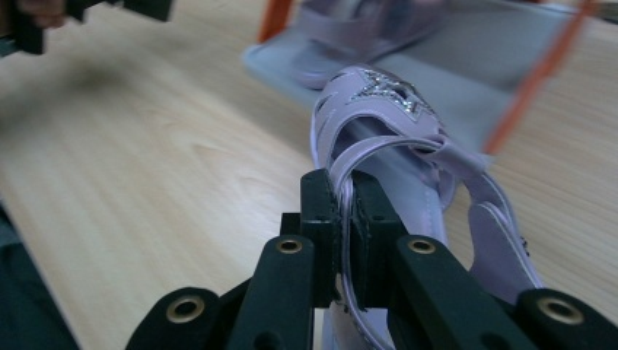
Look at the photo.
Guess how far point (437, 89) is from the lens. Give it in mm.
258
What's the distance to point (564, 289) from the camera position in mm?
167
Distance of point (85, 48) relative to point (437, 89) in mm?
398
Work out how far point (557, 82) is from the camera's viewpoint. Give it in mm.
264
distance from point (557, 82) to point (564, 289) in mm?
184
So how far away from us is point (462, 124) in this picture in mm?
232
